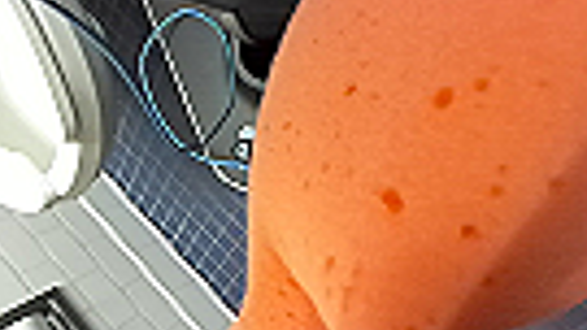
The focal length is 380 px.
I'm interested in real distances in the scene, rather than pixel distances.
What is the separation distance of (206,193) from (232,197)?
0.269 ft

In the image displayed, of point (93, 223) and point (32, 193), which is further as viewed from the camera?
point (93, 223)

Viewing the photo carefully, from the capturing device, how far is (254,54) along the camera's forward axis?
43.6cm

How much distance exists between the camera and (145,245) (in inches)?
41.49

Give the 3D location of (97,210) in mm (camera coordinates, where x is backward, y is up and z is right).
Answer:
(-1061, -127, -542)

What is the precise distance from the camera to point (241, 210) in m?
0.888

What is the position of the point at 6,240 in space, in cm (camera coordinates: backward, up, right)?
(-91.5, -18.3, -68.7)

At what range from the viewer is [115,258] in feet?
3.261

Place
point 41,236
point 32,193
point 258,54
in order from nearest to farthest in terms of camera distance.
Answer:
point 258,54 → point 32,193 → point 41,236

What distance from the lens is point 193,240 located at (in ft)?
3.324

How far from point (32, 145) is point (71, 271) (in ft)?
1.429

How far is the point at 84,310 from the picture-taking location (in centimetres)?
88.2

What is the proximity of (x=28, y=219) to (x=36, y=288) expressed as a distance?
7.58 inches

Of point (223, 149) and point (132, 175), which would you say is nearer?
point (223, 149)

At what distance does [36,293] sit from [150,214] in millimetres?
316

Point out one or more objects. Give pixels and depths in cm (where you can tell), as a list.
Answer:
- floor (176, 214): 101.9 cm
- sponge (436, 158)

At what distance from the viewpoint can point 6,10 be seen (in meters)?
0.477

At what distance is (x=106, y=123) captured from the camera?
52.6 cm
